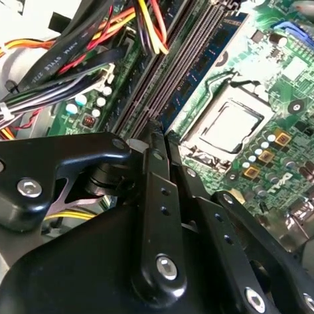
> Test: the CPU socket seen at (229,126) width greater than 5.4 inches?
No
